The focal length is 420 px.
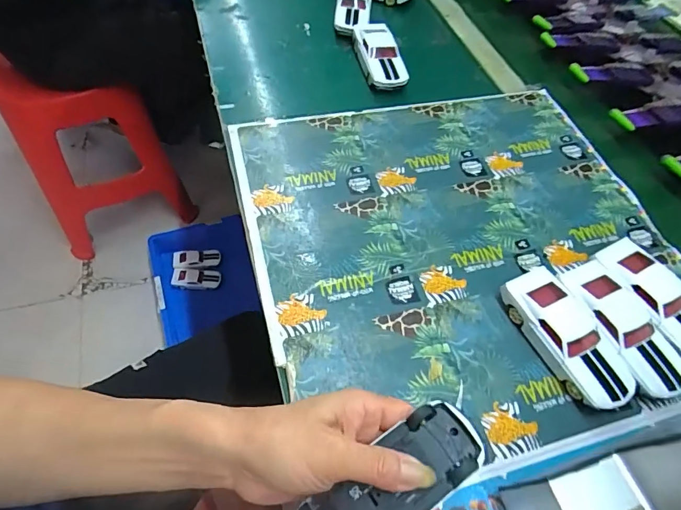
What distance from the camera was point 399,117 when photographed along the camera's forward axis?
0.55 m

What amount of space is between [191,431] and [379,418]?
12.4 cm

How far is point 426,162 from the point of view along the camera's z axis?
1.662 feet

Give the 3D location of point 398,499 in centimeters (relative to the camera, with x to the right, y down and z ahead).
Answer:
(3.6, 15.4, 26.1)

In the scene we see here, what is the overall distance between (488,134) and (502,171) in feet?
0.22

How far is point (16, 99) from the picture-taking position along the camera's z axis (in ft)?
3.13

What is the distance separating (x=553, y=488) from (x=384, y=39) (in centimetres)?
56.4

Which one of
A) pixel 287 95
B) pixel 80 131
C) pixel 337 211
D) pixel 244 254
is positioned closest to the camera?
pixel 337 211

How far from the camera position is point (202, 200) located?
1400mm

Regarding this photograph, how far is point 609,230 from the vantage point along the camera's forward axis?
1.540ft

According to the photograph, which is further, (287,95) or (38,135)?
(38,135)

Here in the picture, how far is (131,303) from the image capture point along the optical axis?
3.947 ft

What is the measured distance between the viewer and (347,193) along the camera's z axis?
0.47m

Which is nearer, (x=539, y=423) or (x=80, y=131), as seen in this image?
(x=539, y=423)

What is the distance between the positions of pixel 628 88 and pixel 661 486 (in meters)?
0.55

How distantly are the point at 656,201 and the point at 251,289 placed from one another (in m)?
0.98

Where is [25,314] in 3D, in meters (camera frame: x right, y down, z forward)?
(-0.854, 0.162, 1.129)

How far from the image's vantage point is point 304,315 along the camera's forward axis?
387mm

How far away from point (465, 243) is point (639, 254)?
0.550 feet

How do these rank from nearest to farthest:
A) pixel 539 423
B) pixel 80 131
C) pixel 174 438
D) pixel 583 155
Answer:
pixel 174 438 → pixel 539 423 → pixel 583 155 → pixel 80 131

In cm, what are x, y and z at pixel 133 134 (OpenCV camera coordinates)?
(-51.8, -30.2, 104.0)

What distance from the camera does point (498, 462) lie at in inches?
13.01

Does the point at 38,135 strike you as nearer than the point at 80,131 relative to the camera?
Yes
